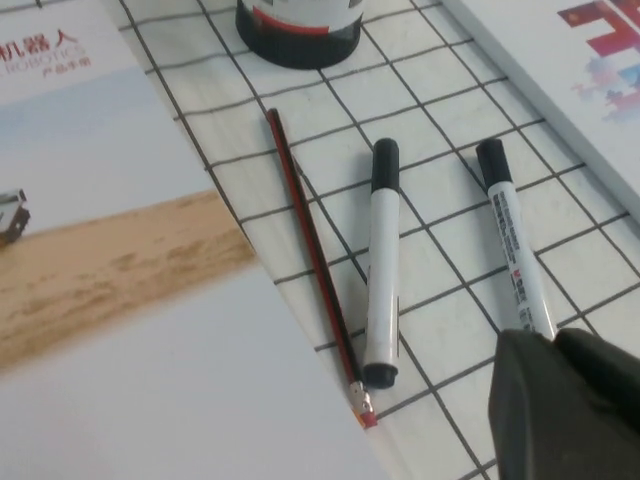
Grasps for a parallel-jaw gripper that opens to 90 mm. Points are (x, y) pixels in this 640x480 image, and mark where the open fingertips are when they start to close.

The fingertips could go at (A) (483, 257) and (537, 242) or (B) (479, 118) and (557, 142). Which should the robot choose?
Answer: A

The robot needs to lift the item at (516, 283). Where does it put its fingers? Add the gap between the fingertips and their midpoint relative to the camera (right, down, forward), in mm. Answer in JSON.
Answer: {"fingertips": [[476, 235], [537, 235]], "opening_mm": 35, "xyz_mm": [107, -7, 336]}

